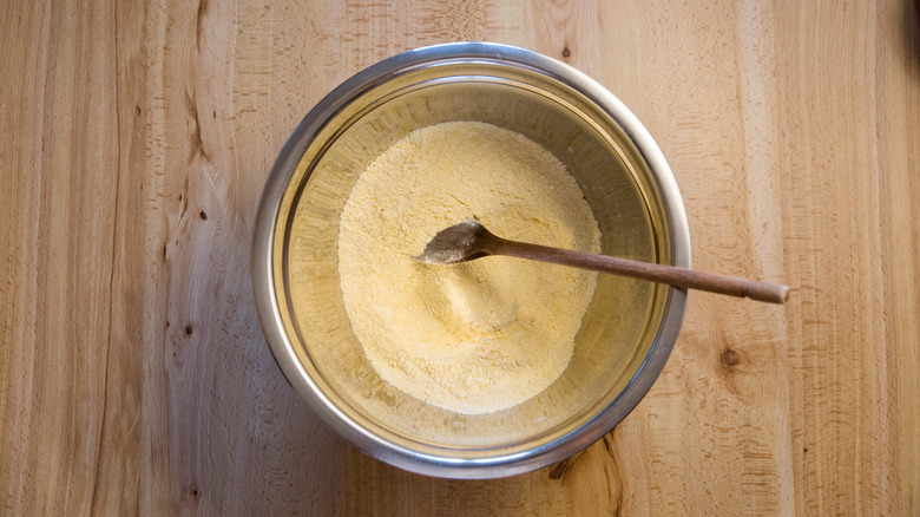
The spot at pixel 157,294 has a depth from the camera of 0.504m.
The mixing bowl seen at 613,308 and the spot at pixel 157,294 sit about 0.353m from each other.
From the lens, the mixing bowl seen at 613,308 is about 0.457m away.
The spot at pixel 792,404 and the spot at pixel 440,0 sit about 0.424m from each other.
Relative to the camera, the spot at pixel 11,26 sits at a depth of 0.515m.
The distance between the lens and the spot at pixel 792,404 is 0.505m.
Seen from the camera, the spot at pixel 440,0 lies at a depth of 0.505m.
